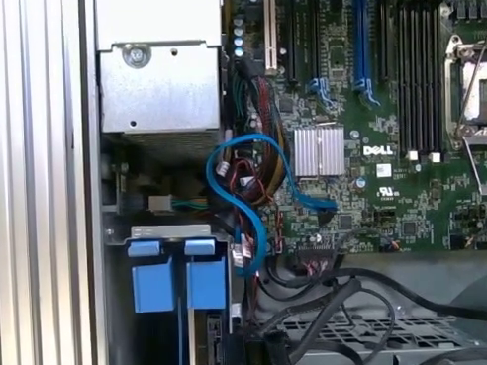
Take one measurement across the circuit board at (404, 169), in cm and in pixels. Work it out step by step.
Physical size ≈ 20.0 cm
Opposite edges: (404, 27), (404, 250)
Size in the image = 250 − 27 = 223 px
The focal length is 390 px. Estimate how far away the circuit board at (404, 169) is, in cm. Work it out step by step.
Distance from the camera = focal length × physical size / size in the image = 390 × 20.0 / 223 = 35.0 cm
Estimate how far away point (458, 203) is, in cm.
35.6
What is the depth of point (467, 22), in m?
0.347
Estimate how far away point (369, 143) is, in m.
0.351
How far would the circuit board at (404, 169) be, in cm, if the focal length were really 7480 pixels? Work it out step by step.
Distance from the camera = focal length × physical size / size in the image = 7480 × 20.0 / 223 = 670.9 cm
